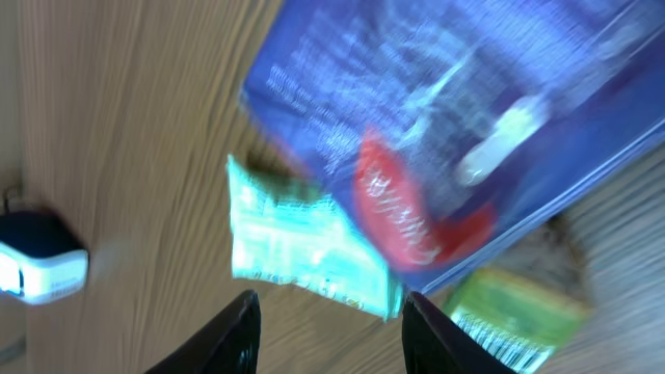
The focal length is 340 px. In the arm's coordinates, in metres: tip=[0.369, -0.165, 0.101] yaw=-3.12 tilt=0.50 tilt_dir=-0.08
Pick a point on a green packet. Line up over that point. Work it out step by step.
Green packet: pixel (517, 305)
Going straight down, the gripper lands at: (387, 233)
Gap right in the picture: about 0.051 m
Gap up in the picture: about -0.020 m
Picture right, in the arm's axes = (cos(yaw), sin(yaw)) = (cos(-3.12), sin(-3.12)) = (-1.000, -0.022)
Picture up, in the arm's axes = (-sin(yaw), cos(yaw)) = (0.022, -1.000)
Move = gap right * picture right + gap up * picture up = 0.051 * (-1.000, -0.022) + (-0.020) * (0.022, -1.000) = (-0.051, 0.019) m
New position = tip + move = (0.369, -0.165) + (-0.051, 0.019) = (0.318, -0.146) m
Length of the move = sqrt((-0.051)^2 + 0.019^2) = 0.054 m
Lined up before moving (within 0.02 m)? 0.054 >= 0.02, so no
